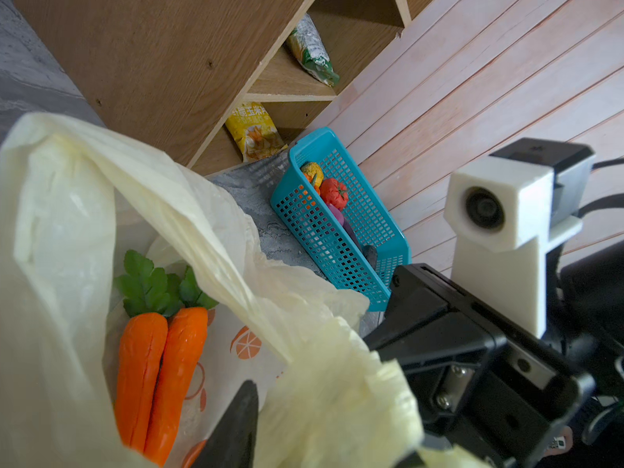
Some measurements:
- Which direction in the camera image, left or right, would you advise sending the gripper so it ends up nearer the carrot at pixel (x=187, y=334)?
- Left
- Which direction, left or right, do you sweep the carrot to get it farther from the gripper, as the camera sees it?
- Left
